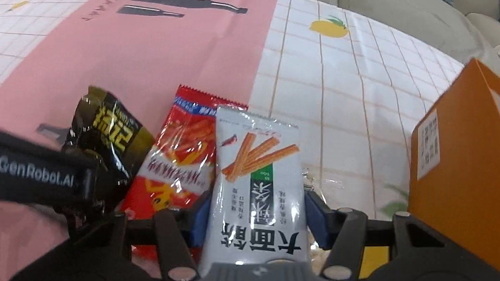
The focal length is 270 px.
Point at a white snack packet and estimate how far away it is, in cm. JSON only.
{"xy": [257, 216], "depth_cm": 11.8}
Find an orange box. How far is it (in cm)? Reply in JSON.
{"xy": [477, 160], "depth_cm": 13.0}
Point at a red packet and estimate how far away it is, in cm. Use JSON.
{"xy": [177, 171], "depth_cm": 16.6}
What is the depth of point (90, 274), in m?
0.049
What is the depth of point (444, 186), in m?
0.159
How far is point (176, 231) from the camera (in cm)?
7.6
